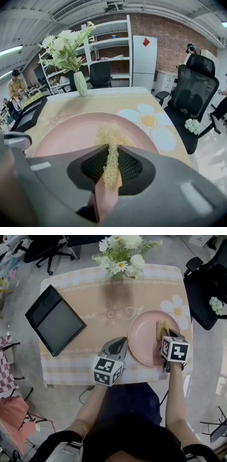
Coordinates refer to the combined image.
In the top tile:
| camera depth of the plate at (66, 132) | 6.0 inches |
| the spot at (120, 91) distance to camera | 13.2 inches |
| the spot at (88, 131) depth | 6.2 inches |
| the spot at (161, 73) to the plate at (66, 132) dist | 88.5 inches |
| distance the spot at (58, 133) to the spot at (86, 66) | 82.4 inches |
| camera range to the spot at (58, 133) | 5.5 inches |
